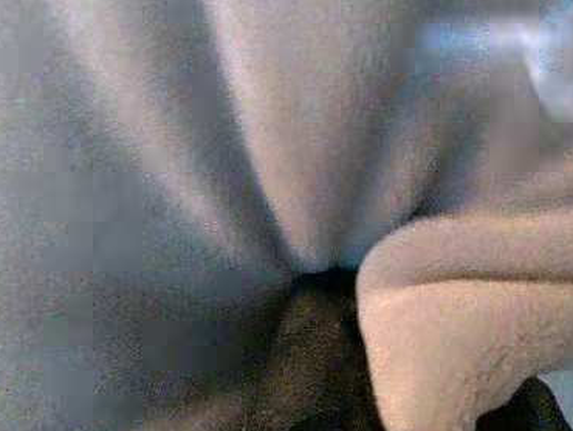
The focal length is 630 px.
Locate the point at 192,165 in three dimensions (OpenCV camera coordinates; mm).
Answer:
(-10, -5, 70)

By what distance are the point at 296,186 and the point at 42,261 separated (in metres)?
0.030

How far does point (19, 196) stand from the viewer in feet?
0.229

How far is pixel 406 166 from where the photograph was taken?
0.069m

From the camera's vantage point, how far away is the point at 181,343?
0.266ft

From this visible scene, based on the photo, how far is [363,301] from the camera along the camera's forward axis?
0.065m

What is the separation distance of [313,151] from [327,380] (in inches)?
0.96

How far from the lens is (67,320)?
0.250 ft

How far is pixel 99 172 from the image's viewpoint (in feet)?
0.230

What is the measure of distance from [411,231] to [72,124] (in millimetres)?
37

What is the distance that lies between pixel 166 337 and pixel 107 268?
0.47 inches

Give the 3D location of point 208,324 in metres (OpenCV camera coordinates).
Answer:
(-0.010, 0.014, 0.081)

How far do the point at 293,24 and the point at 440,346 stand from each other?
0.114 ft

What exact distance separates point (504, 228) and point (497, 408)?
0.018 meters

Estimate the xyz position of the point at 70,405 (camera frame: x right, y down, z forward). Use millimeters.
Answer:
(-27, 24, 80)

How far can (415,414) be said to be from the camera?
0.190ft

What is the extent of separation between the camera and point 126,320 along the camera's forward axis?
0.078 m

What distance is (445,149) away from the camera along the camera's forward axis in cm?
6.9
